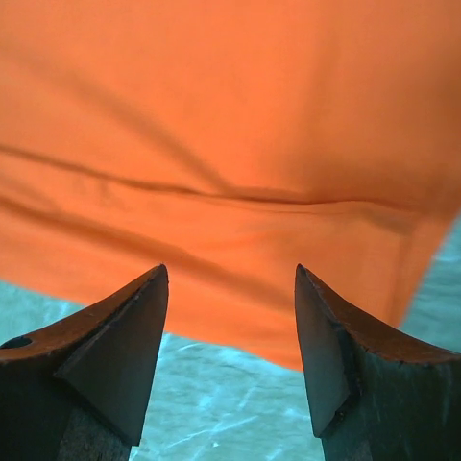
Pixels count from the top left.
From the fingertips, the distance to the orange cloth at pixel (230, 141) comes to 0.088 m.
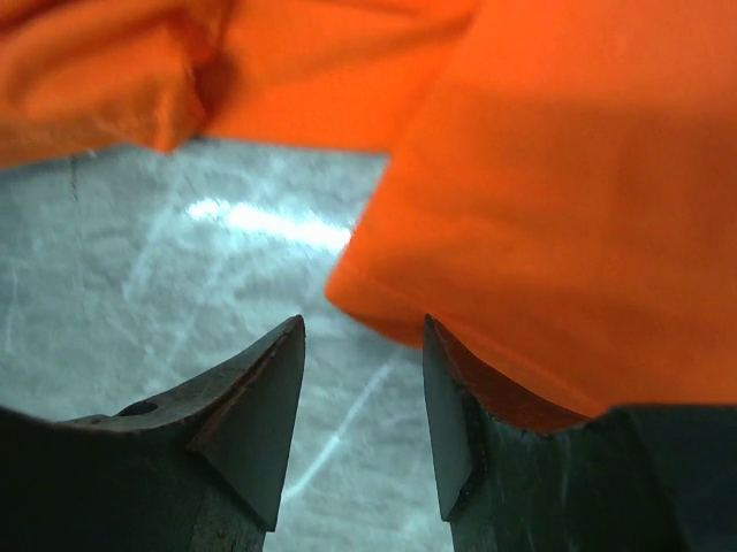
From the fingertips, the distance to the orange cloth at pixel (548, 213) comes to 0.068 m.
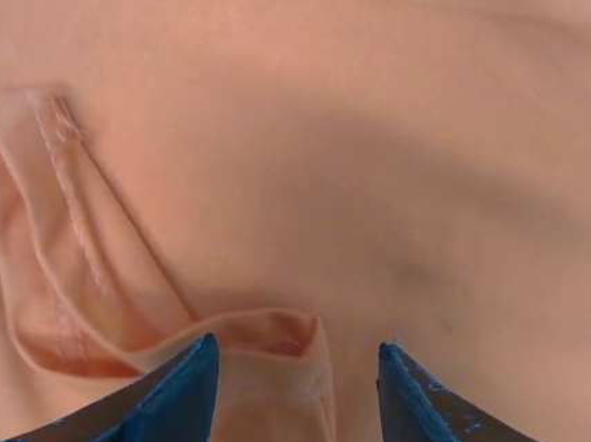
From the fingertips, the distance to the orange cloth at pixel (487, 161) comes to 0.087 m.
